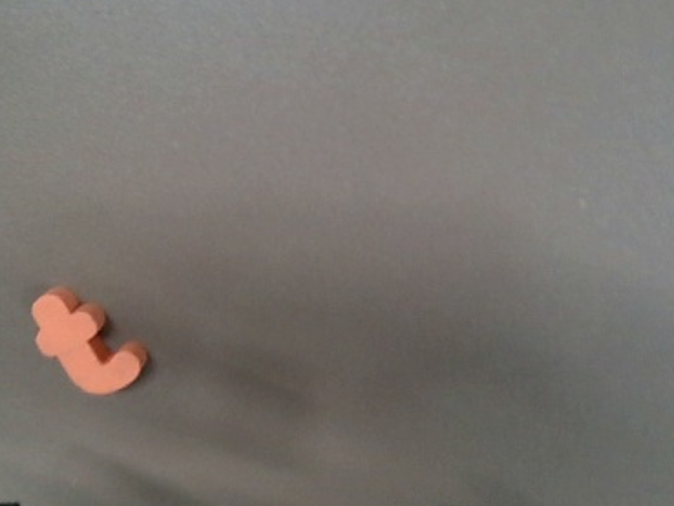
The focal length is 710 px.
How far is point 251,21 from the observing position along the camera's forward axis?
167 mm

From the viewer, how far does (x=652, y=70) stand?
0.573ft

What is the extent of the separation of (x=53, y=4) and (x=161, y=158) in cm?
4.4

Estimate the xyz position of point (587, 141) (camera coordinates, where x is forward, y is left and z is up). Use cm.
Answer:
(17.7, -6.1, 2.7)

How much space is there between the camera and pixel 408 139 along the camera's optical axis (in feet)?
0.573

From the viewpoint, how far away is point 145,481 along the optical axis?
0.623 ft

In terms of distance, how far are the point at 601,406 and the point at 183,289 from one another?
11.5 centimetres

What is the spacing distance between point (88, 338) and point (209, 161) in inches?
2.11

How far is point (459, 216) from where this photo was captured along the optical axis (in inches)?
7.06

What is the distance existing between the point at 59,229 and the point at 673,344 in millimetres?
161

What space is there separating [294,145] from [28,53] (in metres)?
0.068

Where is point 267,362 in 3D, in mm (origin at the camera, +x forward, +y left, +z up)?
(185, 18, -29)

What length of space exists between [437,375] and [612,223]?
58mm

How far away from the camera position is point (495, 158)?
0.177 meters

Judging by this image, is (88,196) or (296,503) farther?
(296,503)

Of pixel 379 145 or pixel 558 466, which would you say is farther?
pixel 558 466

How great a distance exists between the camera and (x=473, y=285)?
0.183 m

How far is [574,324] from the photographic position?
187mm

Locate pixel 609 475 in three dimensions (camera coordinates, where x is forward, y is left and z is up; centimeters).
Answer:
(19.7, -7.4, -6.1)

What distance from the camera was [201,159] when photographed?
6.81 inches

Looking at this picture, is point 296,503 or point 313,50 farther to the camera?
point 296,503
